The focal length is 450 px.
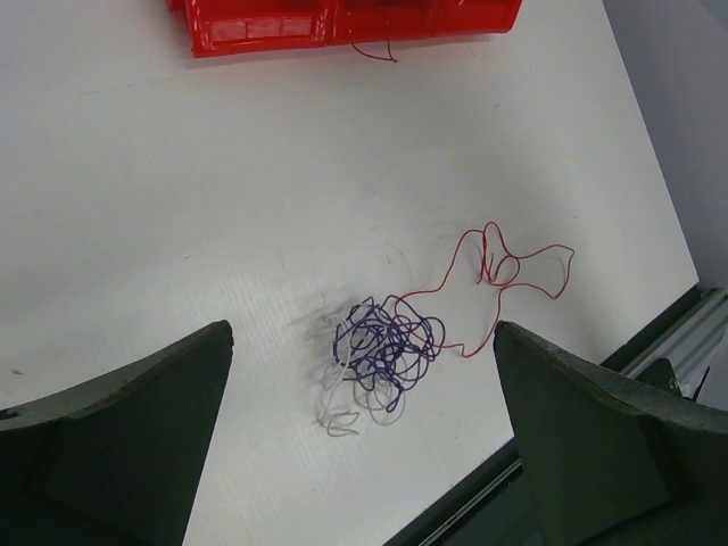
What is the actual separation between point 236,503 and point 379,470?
13.0cm

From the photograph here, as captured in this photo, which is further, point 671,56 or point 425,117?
point 671,56

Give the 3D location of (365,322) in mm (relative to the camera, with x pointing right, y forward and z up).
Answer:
(-1, 418, -39)

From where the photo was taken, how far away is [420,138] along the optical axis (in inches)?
18.53

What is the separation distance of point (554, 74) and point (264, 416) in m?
0.548

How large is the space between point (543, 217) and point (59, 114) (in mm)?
494

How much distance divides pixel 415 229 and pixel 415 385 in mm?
155

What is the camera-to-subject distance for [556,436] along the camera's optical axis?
0.101 metres

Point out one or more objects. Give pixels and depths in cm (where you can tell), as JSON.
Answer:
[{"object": "red strand", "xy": [501, 273]}, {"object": "light limp clump mid-worktop", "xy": [340, 422], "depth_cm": 39.8}, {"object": "cables", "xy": [385, 347]}]

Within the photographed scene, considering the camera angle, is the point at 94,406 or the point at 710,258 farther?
the point at 710,258

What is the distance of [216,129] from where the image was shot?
376 millimetres

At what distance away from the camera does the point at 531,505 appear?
19.08 inches

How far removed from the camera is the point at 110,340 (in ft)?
1.065

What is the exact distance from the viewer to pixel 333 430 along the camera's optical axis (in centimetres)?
39.5

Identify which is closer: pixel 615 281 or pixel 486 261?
pixel 486 261

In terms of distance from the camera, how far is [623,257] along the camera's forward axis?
0.607 m

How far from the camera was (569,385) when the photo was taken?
94mm

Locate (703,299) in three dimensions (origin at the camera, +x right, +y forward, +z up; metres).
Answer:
(0.538, 0.705, -0.031)
